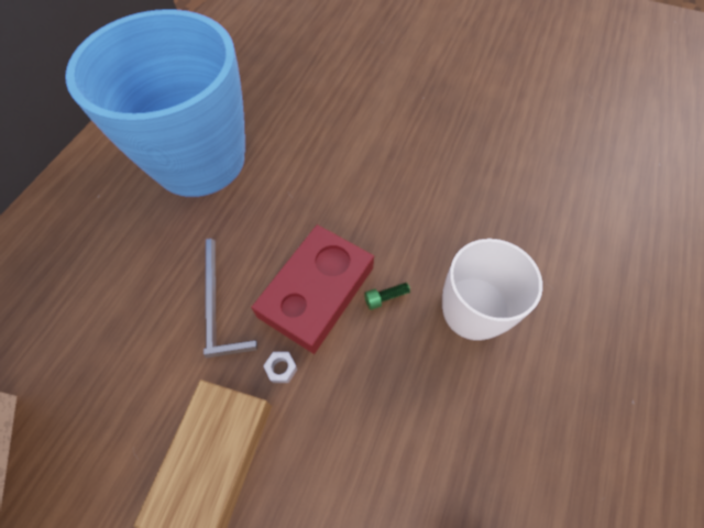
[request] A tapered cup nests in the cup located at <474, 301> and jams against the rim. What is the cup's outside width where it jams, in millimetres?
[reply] 46
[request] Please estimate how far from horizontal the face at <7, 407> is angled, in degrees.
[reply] 90
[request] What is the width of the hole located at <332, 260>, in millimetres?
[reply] 22
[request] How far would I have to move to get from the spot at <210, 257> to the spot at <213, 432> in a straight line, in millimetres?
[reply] 115
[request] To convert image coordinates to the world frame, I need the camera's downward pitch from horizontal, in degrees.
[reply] 63
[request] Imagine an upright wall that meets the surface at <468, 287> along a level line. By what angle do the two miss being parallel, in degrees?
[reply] 90
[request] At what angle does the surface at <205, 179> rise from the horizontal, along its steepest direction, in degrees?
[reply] 78
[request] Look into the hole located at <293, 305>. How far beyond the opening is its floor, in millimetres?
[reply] 5
